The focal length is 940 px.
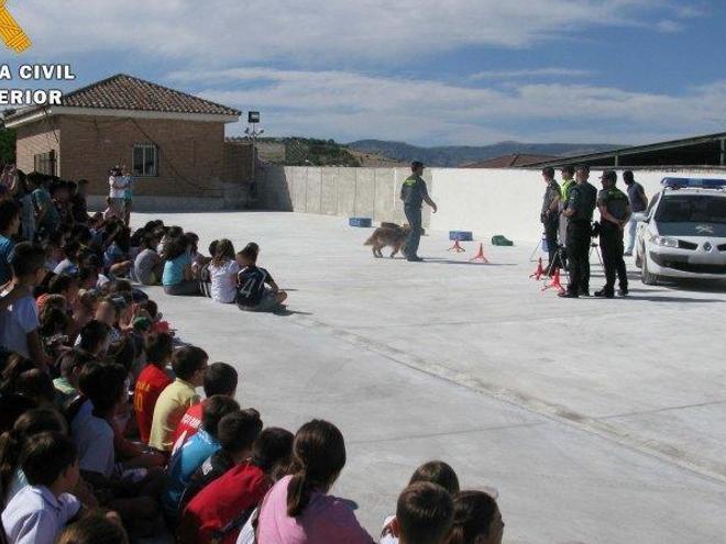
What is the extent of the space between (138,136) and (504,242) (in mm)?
21672

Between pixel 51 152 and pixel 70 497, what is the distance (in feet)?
128

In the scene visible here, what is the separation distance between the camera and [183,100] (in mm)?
42495

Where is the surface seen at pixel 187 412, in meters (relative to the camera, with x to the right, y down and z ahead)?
(-1.06, 0.85, 5.68)

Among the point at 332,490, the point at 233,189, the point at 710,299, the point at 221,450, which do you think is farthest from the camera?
the point at 233,189

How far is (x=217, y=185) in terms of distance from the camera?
40983mm

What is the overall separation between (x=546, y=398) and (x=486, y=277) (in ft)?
27.1

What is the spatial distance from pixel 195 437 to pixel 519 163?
43.4 metres

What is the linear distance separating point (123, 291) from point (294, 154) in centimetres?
4794

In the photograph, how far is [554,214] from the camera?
16.6 m

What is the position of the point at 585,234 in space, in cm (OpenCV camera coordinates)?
(336, -56, 1419)

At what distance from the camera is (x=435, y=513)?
3.30 m

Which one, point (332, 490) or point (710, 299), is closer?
point (332, 490)

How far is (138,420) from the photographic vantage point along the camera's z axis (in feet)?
21.9

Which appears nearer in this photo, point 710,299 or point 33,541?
point 33,541

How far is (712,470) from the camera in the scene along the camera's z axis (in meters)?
6.73

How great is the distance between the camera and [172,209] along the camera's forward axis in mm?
38368

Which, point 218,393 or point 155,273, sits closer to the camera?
point 218,393

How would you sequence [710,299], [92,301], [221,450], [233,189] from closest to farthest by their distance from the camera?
[221,450] → [92,301] → [710,299] → [233,189]

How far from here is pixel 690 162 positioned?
30.0 meters

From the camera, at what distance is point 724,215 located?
16409 mm

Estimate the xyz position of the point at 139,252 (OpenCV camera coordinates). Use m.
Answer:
(-3.59, -0.32, 15.13)

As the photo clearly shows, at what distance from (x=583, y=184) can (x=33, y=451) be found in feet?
38.0
